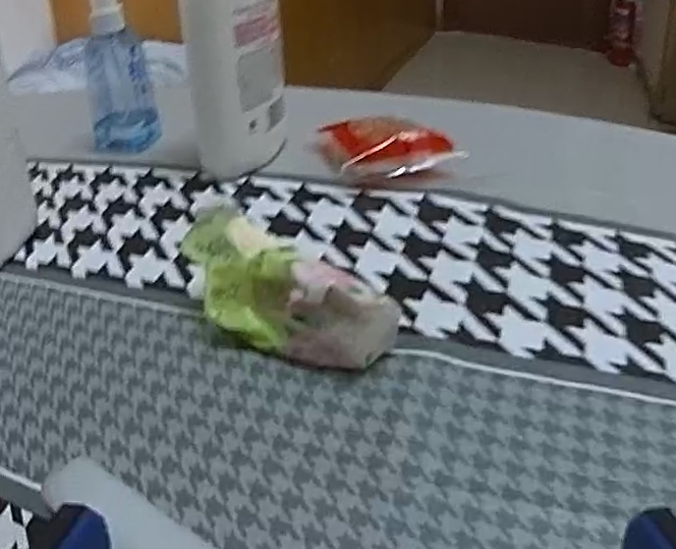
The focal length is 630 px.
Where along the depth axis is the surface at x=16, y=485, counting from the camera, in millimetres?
194mm
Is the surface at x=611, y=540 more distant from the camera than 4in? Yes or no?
yes
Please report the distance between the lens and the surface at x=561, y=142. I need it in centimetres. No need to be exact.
41cm
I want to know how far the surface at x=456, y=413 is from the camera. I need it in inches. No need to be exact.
9in
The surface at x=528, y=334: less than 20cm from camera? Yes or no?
no
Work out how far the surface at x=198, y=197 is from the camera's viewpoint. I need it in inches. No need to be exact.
14in
